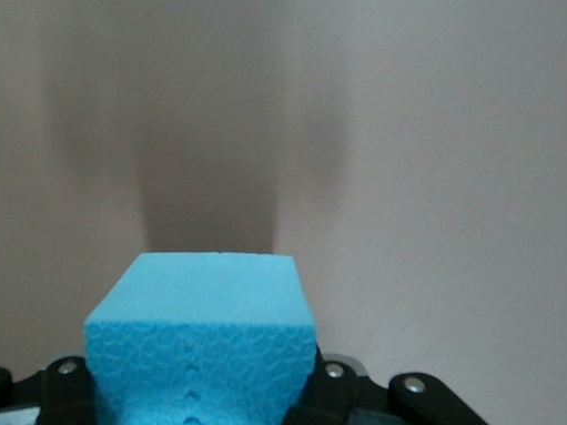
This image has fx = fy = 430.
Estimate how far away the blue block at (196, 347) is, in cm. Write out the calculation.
True size ≈ 5.7 cm
Endpoints: (87, 347), (315, 347)
Size in pixels = 315 − 87 = 228 px
Distance from the camera = focal length × true size / size in pixels = 430 × 5.7 / 228 = 10.8 cm
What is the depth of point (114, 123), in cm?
21.4
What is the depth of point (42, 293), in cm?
23.1
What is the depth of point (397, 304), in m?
0.20
